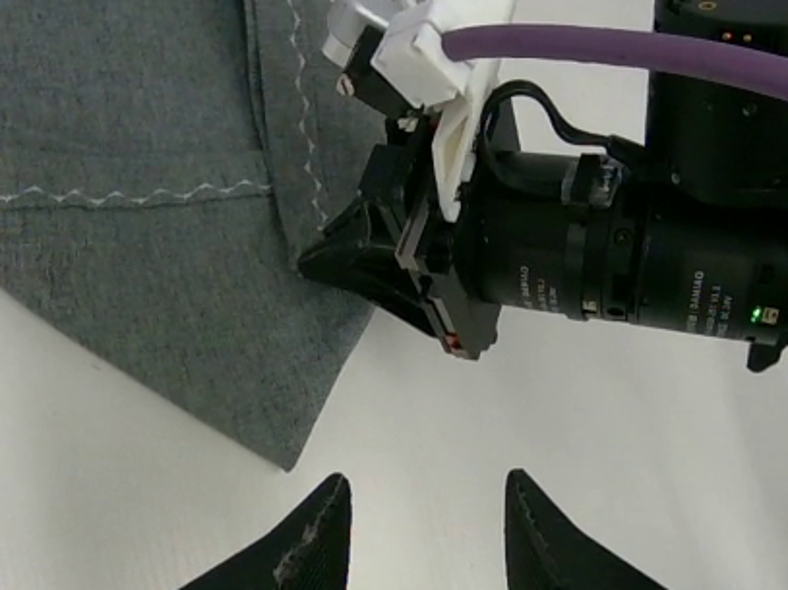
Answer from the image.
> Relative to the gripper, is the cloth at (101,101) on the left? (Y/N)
Y
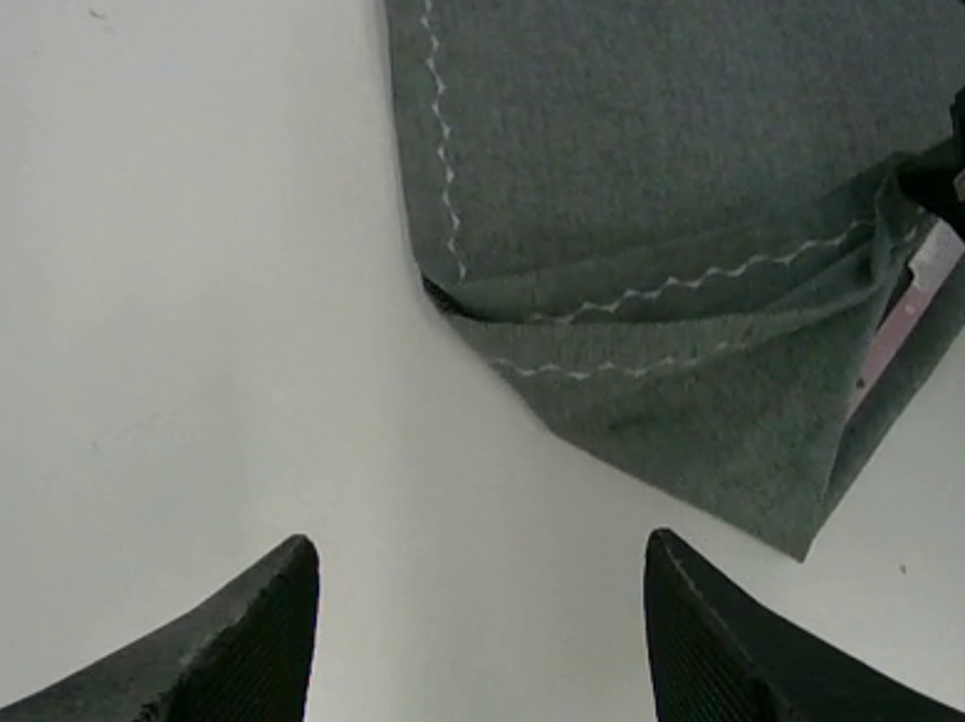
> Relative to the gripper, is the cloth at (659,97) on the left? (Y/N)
N
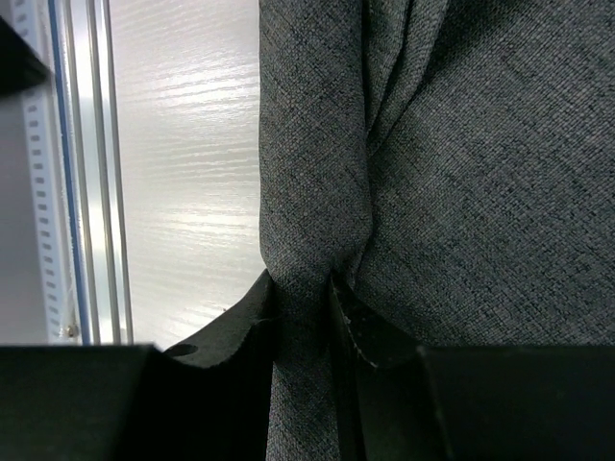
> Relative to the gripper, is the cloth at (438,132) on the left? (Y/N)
N
